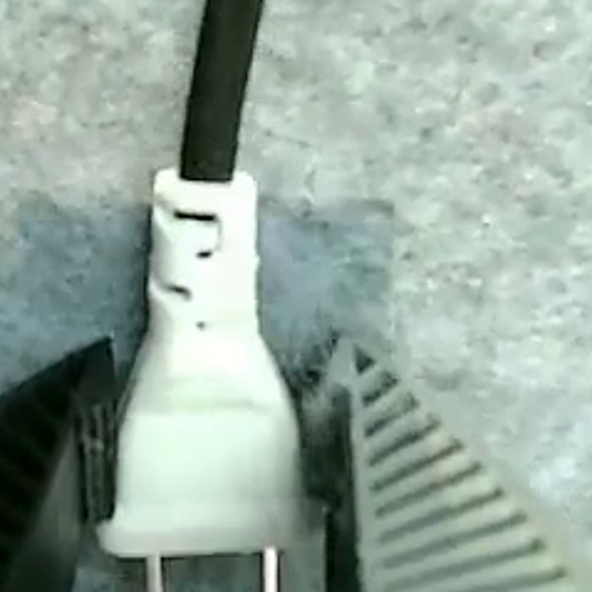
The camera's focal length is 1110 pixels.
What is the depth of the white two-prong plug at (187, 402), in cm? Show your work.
Physical span ≈ 1.7 cm
Edge pixels: (125, 392), (296, 420)
Apparent span = √((296 - 125)² + (420 - 392)²) = 173 px
Distance = focal length · physical span / apparent span = 1110 · 1.7 / 173 = 10.9 cm
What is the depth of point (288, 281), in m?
0.109
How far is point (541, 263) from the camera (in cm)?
10.7
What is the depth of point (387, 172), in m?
0.103
